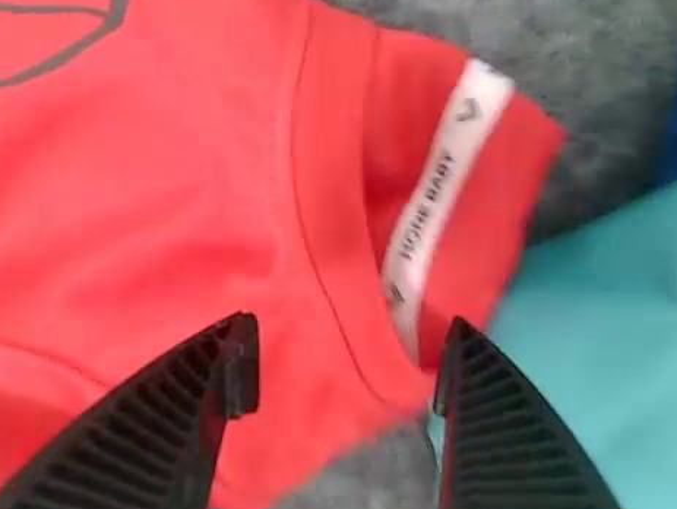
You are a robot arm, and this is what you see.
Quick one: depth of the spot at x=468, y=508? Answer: about 86 mm
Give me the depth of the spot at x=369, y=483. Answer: about 213 mm
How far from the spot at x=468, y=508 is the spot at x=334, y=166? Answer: about 81 mm
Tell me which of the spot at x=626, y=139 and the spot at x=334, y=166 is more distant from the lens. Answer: the spot at x=626, y=139
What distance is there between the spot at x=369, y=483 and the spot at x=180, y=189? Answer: about 112 mm
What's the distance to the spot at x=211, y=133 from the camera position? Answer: about 157 mm
